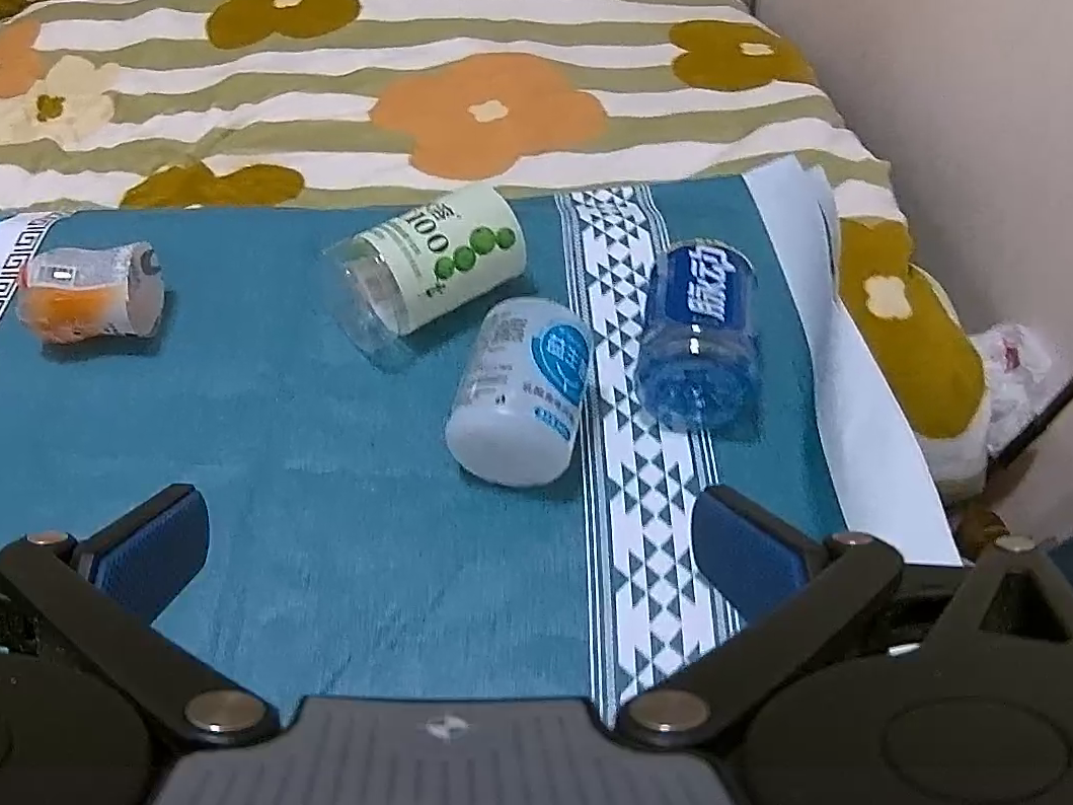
Q1. From end to end, how long is the blue cup at [702, 336]? (Unit: cm)
A1. around 10.3cm

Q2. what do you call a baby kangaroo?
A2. a joey

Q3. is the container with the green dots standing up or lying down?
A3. lying on its side

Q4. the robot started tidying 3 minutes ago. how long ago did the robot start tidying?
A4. 3 minutes ago

Q5. Width of the white-and-blue cup at [522, 389] please. (Unit: cm)
A5. around 5.8cm

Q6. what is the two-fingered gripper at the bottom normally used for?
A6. it's used for grabbing and holding things.

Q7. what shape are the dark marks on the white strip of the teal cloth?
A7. they're mostly triangles.

